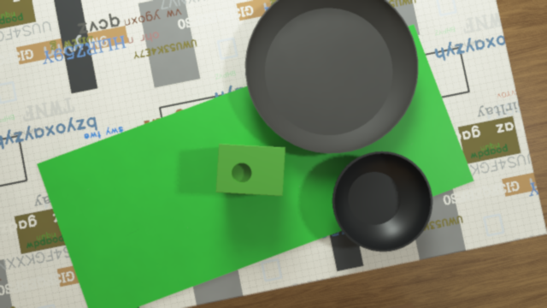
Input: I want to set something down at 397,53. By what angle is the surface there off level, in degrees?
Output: 39°.
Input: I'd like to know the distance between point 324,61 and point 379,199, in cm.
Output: 18.6 centimeters.
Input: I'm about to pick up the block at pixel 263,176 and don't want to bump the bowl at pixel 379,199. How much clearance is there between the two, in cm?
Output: 5.8 centimeters.
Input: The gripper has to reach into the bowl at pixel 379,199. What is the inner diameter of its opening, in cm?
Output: 11.0 centimeters.
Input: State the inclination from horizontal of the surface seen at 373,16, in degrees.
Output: 39°.
